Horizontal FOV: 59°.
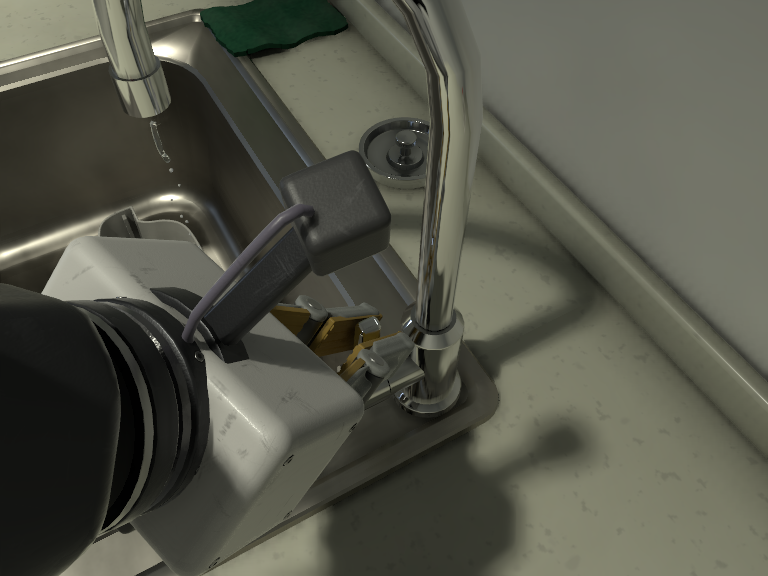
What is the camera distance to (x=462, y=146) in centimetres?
28.2

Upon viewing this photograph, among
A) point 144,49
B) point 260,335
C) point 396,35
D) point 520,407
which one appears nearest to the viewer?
point 260,335

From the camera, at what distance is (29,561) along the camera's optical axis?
0.152m

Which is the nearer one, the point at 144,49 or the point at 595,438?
the point at 144,49

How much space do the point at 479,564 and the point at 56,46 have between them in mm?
635

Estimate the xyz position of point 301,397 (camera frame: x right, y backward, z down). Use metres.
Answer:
(-0.025, -0.205, 0.033)

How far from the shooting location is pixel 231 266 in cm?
17.3

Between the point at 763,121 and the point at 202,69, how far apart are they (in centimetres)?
51.4

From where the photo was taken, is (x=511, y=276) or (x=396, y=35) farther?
(x=396, y=35)

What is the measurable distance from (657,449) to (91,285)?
368 mm

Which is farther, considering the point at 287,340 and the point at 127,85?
the point at 127,85

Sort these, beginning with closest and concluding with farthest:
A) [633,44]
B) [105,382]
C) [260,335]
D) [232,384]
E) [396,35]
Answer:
1. [105,382]
2. [232,384]
3. [260,335]
4. [633,44]
5. [396,35]

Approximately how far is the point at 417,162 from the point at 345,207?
42.6 centimetres

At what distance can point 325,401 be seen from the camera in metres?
0.213

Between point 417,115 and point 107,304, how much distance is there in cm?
49.7

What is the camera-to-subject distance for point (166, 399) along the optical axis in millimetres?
174

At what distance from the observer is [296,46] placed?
70.7 centimetres

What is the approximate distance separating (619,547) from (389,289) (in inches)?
9.12

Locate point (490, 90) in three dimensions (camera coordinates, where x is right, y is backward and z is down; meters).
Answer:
(0.090, -0.573, -0.166)

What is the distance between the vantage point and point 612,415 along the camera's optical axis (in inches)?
17.82

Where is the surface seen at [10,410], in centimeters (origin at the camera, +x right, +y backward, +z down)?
(-7.8, -14.3, 2.6)

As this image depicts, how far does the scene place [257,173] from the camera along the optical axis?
23.64 inches

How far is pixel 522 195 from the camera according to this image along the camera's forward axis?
0.563 m
